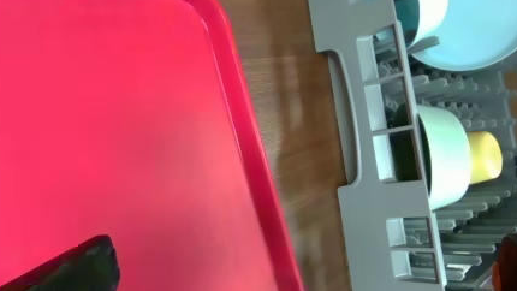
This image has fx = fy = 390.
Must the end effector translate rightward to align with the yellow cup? yes
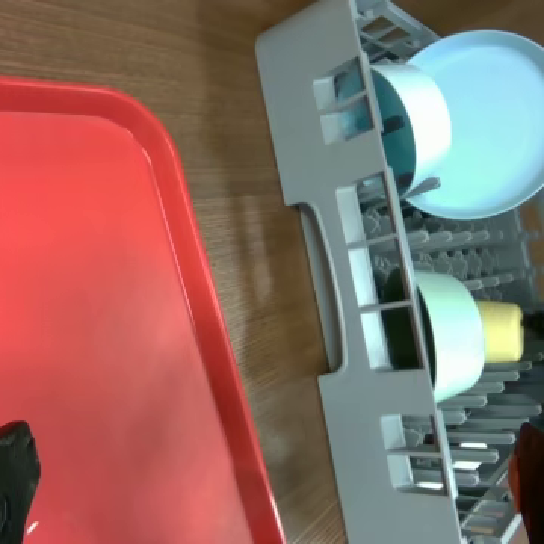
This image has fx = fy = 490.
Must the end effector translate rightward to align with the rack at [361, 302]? yes
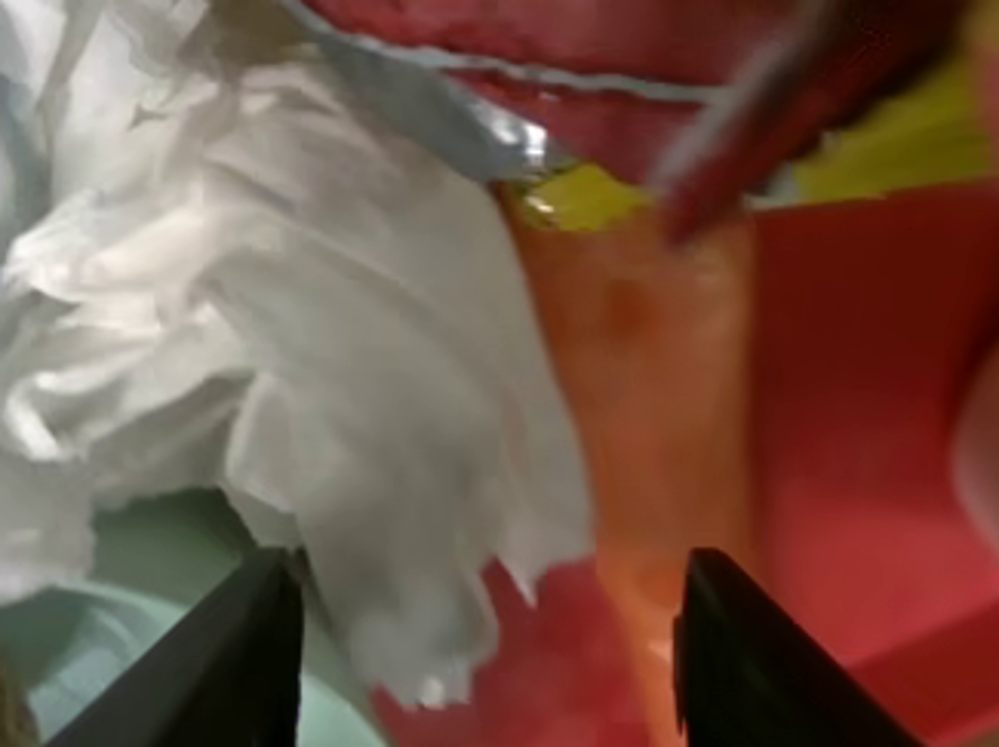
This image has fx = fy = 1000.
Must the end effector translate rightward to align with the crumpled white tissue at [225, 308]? no
